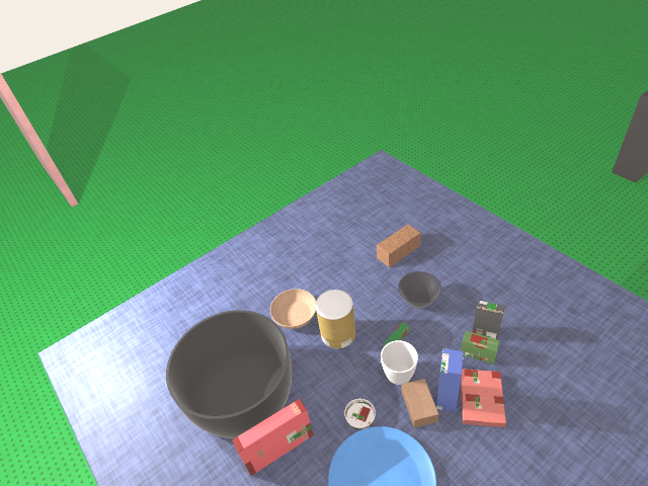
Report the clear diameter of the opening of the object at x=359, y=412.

5 centimetres

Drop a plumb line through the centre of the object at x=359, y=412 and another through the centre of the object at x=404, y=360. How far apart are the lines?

12 centimetres

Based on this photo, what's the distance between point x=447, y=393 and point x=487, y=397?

9 centimetres

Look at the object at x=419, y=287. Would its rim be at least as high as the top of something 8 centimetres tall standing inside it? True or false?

false

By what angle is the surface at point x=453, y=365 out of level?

0 degrees

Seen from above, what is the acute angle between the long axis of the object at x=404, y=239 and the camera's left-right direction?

38 degrees

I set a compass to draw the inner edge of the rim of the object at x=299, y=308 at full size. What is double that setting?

10 centimetres

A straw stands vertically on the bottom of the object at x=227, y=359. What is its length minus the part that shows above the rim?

11 centimetres

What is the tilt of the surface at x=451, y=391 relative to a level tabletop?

90 degrees

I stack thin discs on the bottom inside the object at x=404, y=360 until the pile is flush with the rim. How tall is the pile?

6 centimetres

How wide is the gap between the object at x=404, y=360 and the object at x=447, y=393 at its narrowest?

4 centimetres

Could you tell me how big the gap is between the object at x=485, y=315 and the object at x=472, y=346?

3 centimetres

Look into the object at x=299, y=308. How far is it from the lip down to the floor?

2 centimetres

